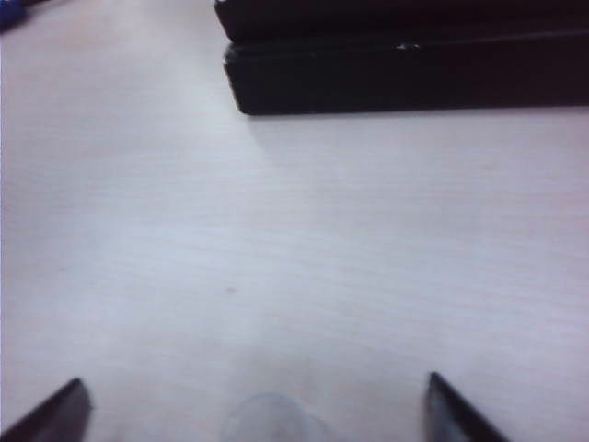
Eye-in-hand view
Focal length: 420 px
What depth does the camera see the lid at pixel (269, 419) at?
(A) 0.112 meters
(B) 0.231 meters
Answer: (A)
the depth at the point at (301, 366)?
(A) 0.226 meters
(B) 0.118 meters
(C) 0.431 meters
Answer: (B)
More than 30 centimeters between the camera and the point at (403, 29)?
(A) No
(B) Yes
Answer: (A)
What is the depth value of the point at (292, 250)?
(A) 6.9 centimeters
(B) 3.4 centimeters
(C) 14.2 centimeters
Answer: (C)
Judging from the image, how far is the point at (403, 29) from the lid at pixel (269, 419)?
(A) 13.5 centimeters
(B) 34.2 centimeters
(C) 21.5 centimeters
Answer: (A)
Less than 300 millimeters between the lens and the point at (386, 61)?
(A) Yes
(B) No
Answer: (A)
